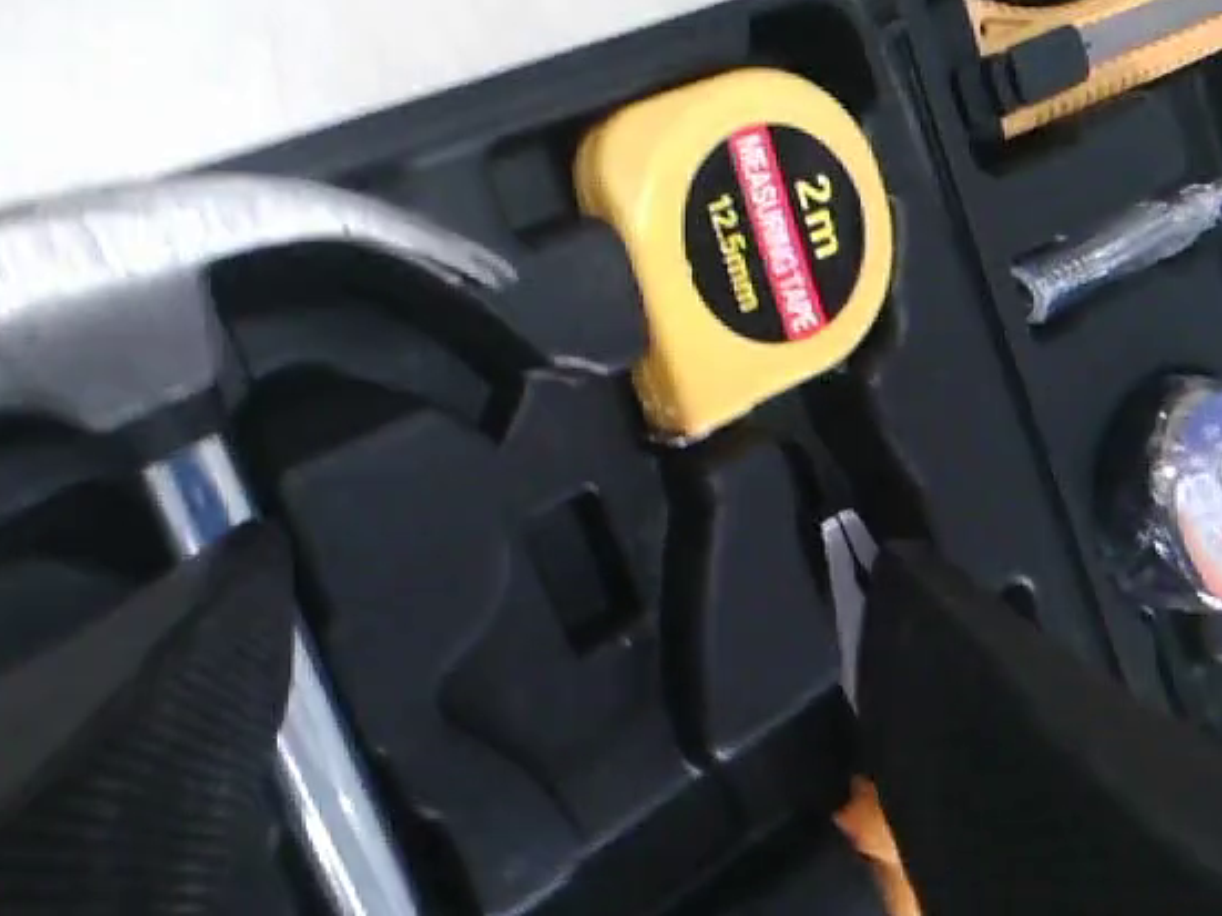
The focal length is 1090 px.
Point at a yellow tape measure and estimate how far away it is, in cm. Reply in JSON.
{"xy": [739, 185], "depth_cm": 19.5}
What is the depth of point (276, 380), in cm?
17.9
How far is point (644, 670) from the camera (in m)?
0.202
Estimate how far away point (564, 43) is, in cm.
22.6
